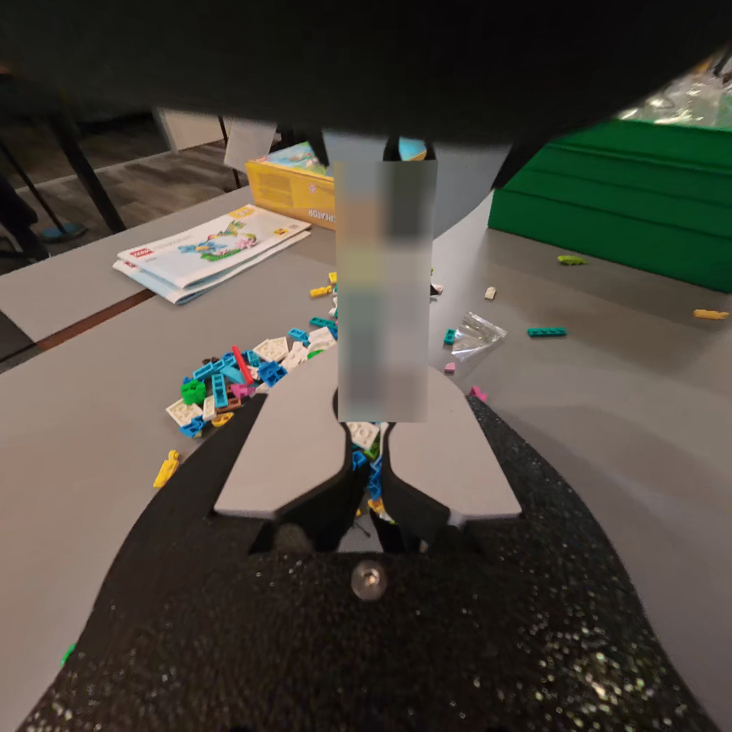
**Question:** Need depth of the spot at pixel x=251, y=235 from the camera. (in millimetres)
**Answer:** Roughly 399 millimetres.

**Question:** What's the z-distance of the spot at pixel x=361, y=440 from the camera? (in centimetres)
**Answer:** Roughly 19.6 centimetres.

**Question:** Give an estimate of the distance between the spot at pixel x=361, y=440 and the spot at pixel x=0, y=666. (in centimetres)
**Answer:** Roughly 18.8 centimetres.

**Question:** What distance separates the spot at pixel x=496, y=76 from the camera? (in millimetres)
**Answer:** Roughly 35 millimetres.

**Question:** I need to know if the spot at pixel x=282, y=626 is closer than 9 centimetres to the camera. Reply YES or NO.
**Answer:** YES.

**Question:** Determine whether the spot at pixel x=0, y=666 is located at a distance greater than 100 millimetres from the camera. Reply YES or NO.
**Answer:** YES.

